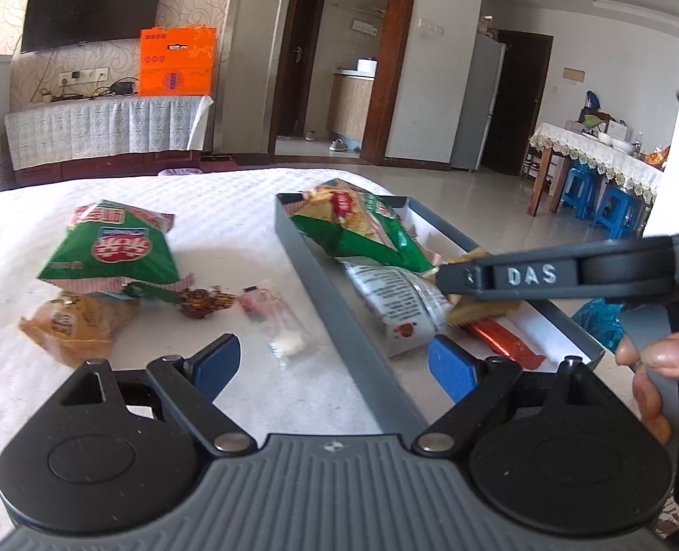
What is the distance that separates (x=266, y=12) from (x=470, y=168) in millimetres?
2508

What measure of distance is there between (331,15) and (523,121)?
255.0cm

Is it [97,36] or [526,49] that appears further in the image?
[526,49]

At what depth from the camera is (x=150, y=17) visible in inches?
53.85

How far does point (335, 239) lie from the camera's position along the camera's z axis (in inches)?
11.45

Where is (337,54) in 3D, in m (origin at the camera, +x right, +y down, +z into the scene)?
(-0.008, -2.385, 3.157)

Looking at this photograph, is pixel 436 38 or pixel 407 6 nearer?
pixel 407 6

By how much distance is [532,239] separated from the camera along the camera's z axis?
1.912 m

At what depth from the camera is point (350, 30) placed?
303.3 centimetres

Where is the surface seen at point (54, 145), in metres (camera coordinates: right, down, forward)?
(-1.544, -0.676, 1.267)

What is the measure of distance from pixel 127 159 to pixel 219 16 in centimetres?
109.5

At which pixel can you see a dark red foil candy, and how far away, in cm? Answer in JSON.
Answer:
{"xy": [202, 302], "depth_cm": 23.1}

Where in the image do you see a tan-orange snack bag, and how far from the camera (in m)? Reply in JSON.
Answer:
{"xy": [76, 325], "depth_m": 0.154}

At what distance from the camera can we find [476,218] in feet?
6.643

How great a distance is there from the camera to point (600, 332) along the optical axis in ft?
2.190

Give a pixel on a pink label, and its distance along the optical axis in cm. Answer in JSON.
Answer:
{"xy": [270, 322], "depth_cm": 24.5}

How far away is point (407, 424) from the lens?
6.00 inches

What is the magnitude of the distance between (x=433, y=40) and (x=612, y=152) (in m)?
1.697

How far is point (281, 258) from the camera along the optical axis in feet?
1.077

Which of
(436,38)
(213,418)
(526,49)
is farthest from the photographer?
(526,49)
